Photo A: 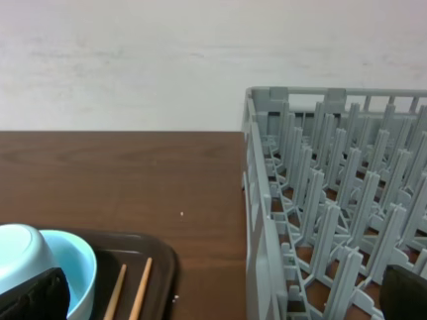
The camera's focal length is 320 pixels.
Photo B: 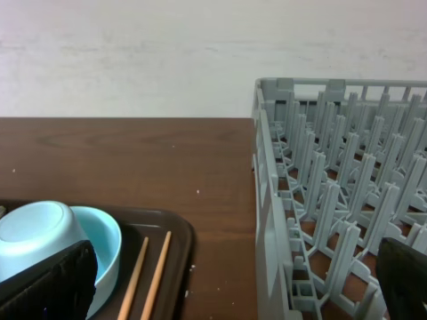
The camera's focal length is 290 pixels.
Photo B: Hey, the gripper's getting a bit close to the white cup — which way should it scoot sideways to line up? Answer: Left.
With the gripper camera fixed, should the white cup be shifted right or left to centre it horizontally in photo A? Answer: Right.
